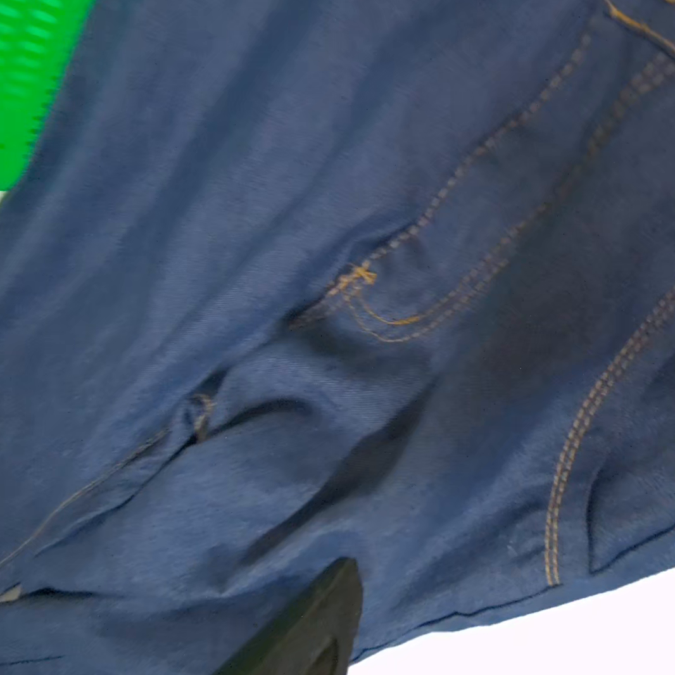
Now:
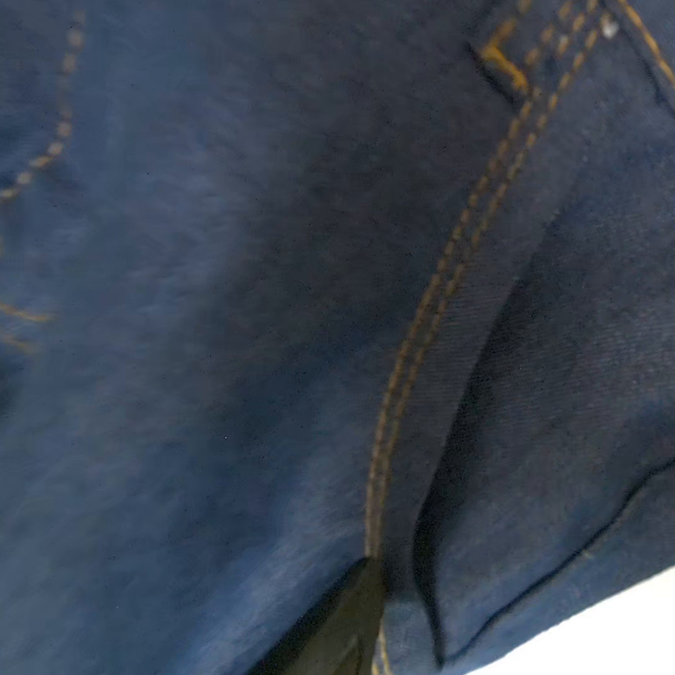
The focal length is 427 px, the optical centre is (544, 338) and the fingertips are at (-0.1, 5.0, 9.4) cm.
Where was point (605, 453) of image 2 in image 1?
out of view
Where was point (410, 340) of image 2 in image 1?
[608, 372]
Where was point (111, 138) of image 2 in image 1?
[457, 238]
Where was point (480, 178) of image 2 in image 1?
[668, 293]
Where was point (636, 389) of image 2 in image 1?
out of view
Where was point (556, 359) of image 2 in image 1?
out of view
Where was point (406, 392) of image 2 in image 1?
[598, 401]
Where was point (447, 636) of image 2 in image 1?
[595, 557]
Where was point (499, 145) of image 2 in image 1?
out of view
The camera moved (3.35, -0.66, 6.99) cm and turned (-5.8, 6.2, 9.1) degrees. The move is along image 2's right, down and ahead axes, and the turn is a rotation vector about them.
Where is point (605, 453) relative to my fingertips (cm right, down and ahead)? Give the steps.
Same point in image 1: out of view, so can't triangulate
Estimated depth: about 9.2 cm
Right of the camera: about 1.3 cm
Down from the camera: about 2.3 cm
From the fingertips = (right, down, depth) - fingertips = (1.3, 2.3, 9.2) - (-0.1, 5.0, 9.4) = (1.4, -2.7, -0.2) cm
Between the fingers? no
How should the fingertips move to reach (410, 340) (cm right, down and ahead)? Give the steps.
Same point in image 1: (608, 372)
Lens distortion: small
Without the rotation = (608, 372) rotated by (5.8, -6.2, -9.1) degrees = (562, 322)
Shift in x = 562 - 410 = 152 px
Pixels from centre = 562 - 544 = 18 px
Depth = (focal length * move right - pixels from centre * move ahead) / shift = (427 * 3.35 - 18 * 6.99) / 152 = (1430.45 - 125.82) / 152 = 1304.63 / 152 = 8.6 cm
Right of the camera = (x - centre x) * depth / focal length = (410 - 544) * 8.6 / 427 = -2.7 cm
Down from the camera = (y - centre y) * depth / focal length = (340 - 338) * 8.6 / 427 = 0.0 cm
From the fingertips = (right, down, depth) - fingertips = (-2.7, 0.0, 8.6) - (-0.1, 5.0, 9.4) = (-2.6, -5.0, -0.8) cm
Between the fingers? no
